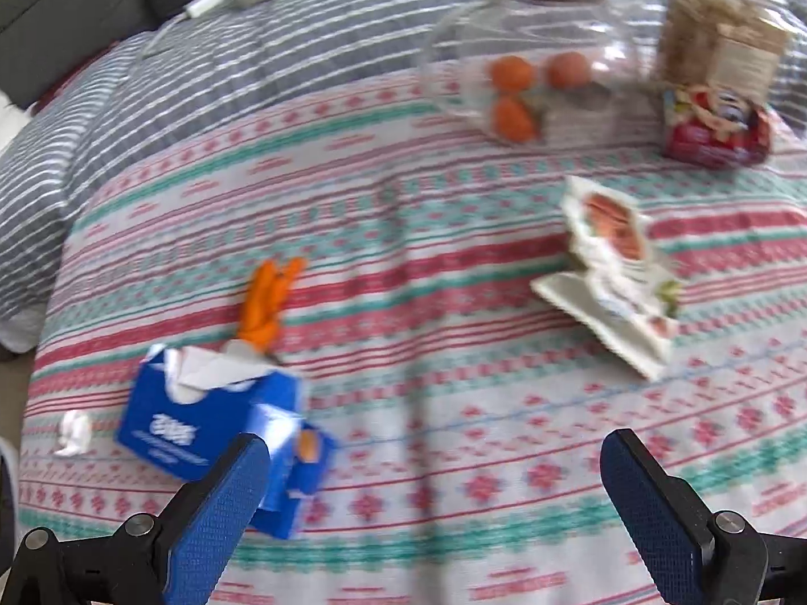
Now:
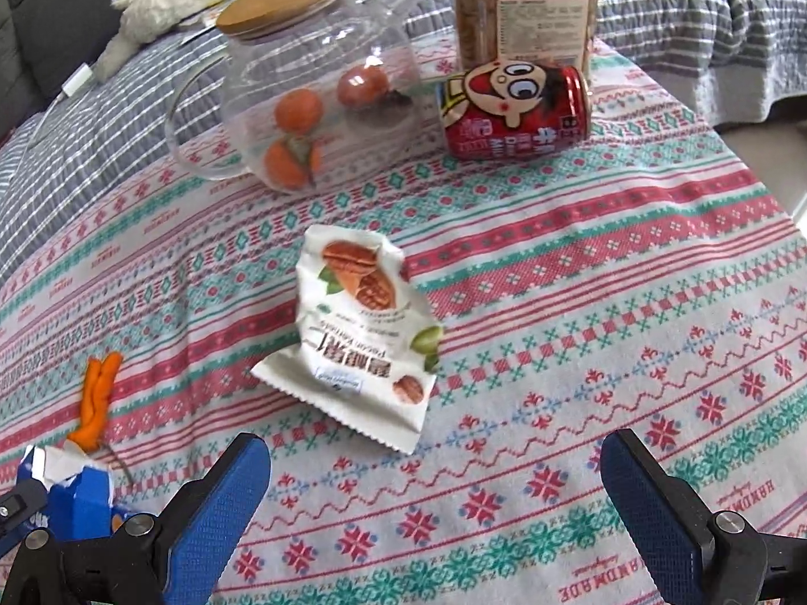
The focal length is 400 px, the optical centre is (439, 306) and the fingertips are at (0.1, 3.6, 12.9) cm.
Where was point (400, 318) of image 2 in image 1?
[648, 269]
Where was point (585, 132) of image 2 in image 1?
[763, 159]
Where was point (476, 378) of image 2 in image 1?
[699, 329]
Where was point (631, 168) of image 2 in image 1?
[784, 195]
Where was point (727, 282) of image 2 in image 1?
out of view
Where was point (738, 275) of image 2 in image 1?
out of view
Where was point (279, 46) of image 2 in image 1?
[526, 10]
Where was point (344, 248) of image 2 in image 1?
[604, 201]
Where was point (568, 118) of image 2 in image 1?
[757, 145]
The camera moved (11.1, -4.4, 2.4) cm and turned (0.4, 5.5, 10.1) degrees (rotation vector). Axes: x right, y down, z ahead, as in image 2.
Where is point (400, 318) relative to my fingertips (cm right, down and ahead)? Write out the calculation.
In image 1: (648, 269)
Lens distortion: too large to triangulate
Estimated depth ≈ 17.7 cm
Right of the camera = (x − centre x) × depth / focal length = (400 − 439) × 17.7 / 400 = -1.7 cm
Down from the camera = (y − centre y) × depth / focal length = (318 − 306) × 17.7 / 400 = 0.5 cm
Offset = (right, down, depth) − fingertips = (-1.7, 0.5, 17.7) − (0.1, 3.6, 12.9) = (-1.8, -3.1, 4.8) cm
Between the fingers? no
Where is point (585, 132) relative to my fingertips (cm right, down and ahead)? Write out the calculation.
In image 1: (763, 159)
Lens distortion: too large to triangulate
Estimated depth ≈ 20.0 cm
Right of the camera ≈ 8.2 cm
Down from the camera ≈ -9.9 cm
Offset = (right, down, depth) − fingertips = (8.2, -9.9, 20.0) − (0.1, 3.6, 12.9) = (8.1, -13.5, 7.1) cm
Between the fingers? no
